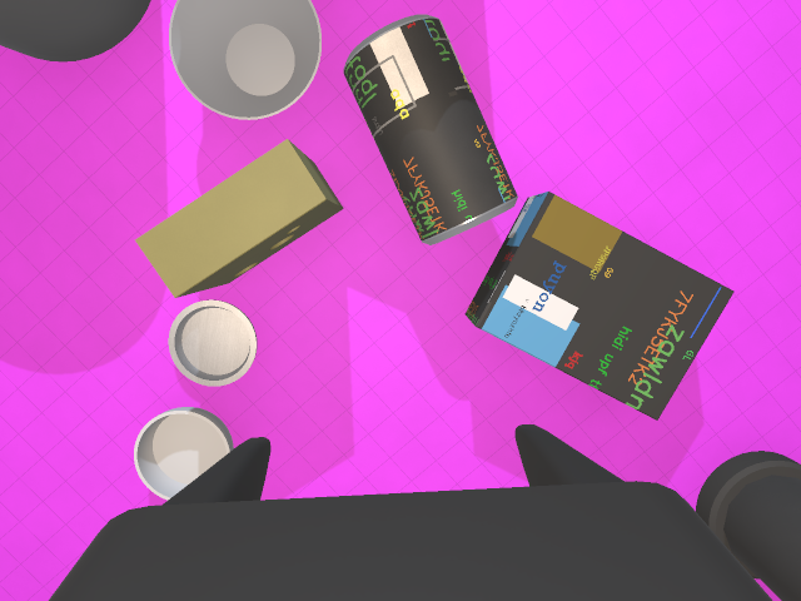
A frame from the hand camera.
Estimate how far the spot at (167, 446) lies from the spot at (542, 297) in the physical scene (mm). 282 millimeters.
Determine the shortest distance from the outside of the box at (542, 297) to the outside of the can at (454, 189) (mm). 11 millimeters.
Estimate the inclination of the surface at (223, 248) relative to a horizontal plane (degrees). 0 degrees.
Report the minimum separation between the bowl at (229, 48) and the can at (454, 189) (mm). 15 millimeters.
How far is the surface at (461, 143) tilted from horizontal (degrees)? 17 degrees.
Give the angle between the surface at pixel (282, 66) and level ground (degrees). 0 degrees.
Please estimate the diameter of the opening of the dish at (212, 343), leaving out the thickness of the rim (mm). 53 millimeters.
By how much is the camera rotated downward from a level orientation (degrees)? 83 degrees.
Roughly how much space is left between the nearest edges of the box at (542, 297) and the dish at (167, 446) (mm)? 185 millimeters.
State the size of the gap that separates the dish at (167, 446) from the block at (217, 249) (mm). 89 millimeters.
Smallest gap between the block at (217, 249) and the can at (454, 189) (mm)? 38 millimeters.
